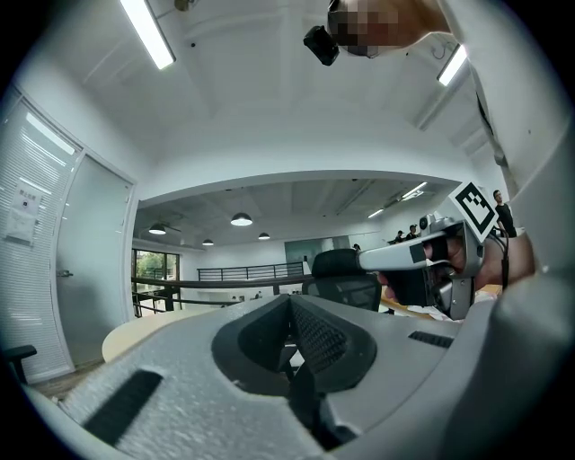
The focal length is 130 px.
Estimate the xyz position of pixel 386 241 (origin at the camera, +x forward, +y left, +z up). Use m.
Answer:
(7.048, -5.800, -0.684)

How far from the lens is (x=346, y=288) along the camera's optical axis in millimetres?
788

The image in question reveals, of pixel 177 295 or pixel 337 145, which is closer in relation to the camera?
pixel 337 145

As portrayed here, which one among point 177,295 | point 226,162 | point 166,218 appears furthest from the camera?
point 177,295

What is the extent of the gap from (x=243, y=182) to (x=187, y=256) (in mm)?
6898

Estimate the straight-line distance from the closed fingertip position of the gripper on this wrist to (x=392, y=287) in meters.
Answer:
0.14

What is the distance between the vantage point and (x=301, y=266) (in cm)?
709.8

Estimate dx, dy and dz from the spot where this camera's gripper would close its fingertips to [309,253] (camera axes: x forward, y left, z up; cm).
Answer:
(702.7, -109.0, -123.5)

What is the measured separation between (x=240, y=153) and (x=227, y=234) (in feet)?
20.22

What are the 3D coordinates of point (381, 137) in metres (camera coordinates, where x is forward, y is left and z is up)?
(1.673, -1.470, 1.465)

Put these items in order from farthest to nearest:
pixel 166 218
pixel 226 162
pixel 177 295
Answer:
pixel 177 295 → pixel 166 218 → pixel 226 162

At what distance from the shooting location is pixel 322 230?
7256 millimetres

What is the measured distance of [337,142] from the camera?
1.62 meters

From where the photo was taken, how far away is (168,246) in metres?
4.45

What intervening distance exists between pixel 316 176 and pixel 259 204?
4.28 meters

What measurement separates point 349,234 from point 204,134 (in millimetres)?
7540

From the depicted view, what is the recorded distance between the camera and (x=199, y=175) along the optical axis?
1.52 m

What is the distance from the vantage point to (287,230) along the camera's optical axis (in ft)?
23.52

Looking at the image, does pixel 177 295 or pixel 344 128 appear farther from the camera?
pixel 177 295

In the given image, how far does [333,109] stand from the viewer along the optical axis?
5.739 ft

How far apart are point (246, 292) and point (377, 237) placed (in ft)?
27.49

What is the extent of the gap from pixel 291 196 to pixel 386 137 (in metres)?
3.89

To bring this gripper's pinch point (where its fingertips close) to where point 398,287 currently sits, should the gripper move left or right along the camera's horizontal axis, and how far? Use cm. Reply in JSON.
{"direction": "right", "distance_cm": 13.6}

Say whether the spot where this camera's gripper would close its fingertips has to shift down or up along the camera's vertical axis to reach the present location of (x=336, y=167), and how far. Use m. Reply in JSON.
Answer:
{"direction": "up", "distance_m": 0.819}

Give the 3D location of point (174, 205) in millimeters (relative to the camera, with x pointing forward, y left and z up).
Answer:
(4059, 4149, 891)

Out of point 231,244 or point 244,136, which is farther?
point 231,244

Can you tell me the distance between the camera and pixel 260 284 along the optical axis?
1322 millimetres
